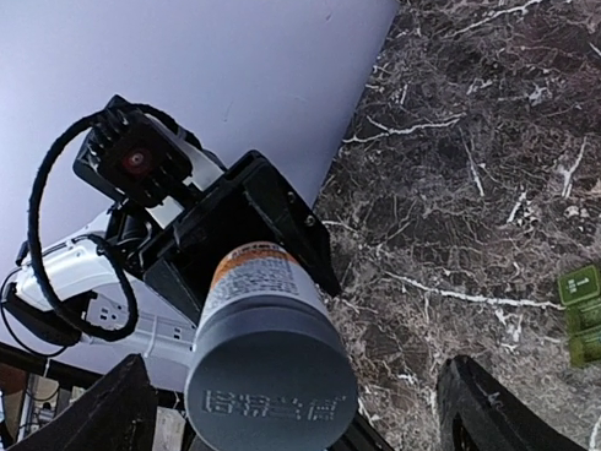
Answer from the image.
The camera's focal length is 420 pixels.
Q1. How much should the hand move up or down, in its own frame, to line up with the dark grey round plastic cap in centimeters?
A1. 1.4 down

